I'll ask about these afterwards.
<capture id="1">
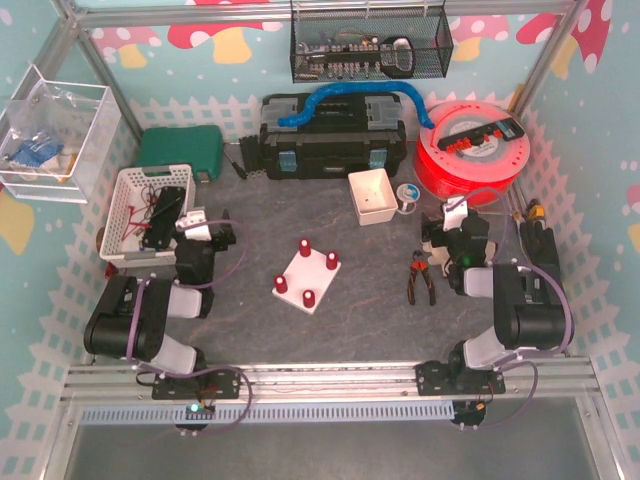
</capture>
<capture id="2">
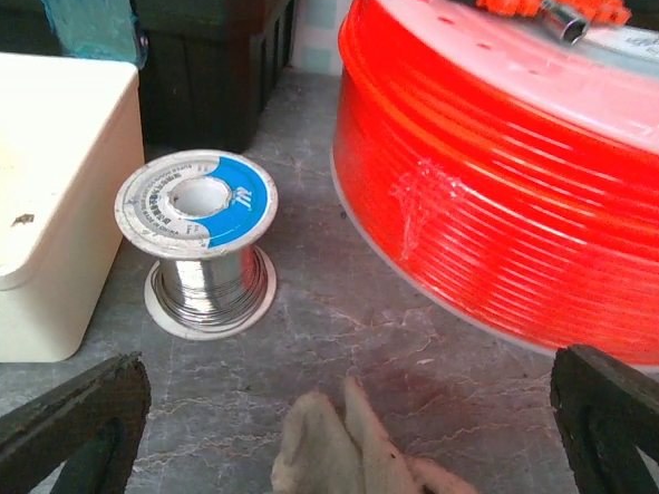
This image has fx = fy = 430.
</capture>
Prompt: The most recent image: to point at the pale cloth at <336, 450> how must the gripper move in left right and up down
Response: 0.000 m to the left, then 0.053 m down.

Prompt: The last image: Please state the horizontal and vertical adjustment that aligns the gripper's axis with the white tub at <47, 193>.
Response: 0.110 m to the left, then 0.010 m up.

